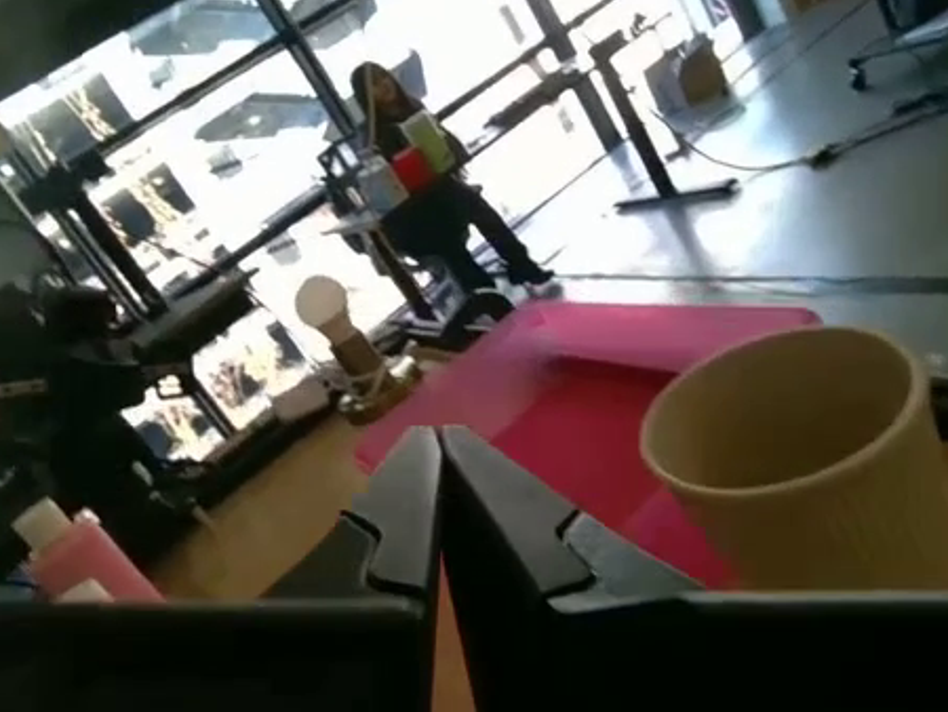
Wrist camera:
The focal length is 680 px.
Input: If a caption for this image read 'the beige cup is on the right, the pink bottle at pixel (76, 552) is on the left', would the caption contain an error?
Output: No
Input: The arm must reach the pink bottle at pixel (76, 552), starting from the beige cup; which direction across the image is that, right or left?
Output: Left
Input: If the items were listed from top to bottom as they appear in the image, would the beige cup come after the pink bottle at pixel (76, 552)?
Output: No
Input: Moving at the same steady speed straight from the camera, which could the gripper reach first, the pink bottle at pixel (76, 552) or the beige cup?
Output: The beige cup
